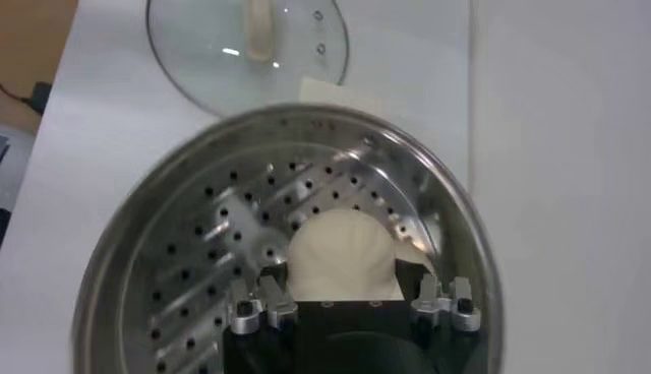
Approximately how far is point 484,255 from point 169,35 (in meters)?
0.47

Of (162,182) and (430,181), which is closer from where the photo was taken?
(162,182)

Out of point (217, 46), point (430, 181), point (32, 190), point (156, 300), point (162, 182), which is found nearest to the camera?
point (162, 182)

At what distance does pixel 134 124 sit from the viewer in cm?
42.0

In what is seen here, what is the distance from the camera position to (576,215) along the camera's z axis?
1.763 feet

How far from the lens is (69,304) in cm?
36.3

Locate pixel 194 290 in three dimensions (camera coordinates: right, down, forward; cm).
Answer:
(-10.7, 7.8, 26.7)

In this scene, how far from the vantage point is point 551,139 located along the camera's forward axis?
549 mm

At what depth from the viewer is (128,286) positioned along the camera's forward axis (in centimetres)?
24.9

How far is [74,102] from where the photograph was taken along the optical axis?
1.330ft

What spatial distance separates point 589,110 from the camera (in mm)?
580

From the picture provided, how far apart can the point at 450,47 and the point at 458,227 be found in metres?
0.43

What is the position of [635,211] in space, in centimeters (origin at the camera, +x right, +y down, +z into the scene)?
(53.6, 3.3, 57.8)

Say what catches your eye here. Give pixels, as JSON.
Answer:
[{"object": "pale round dough bun", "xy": [341, 254]}]

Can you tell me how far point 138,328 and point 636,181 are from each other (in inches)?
30.88

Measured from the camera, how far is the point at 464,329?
0.15 meters

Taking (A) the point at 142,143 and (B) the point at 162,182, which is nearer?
(B) the point at 162,182

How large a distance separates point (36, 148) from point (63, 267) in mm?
142
